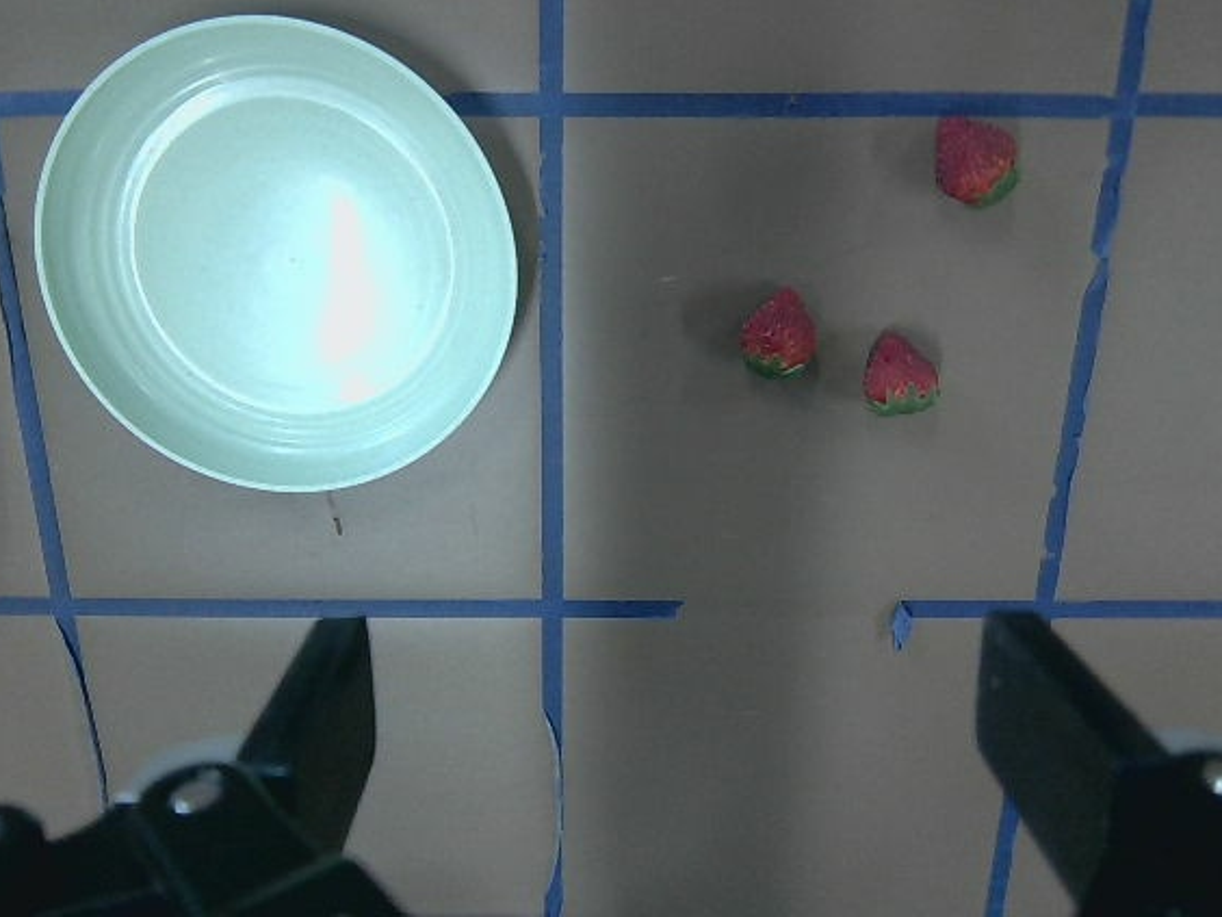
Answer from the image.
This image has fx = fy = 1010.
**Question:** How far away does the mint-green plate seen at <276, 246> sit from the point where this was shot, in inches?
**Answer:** The camera is 17.0 inches from the mint-green plate seen at <276, 246>.

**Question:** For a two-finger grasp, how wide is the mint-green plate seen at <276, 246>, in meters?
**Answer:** My estimate is 0.195 meters.

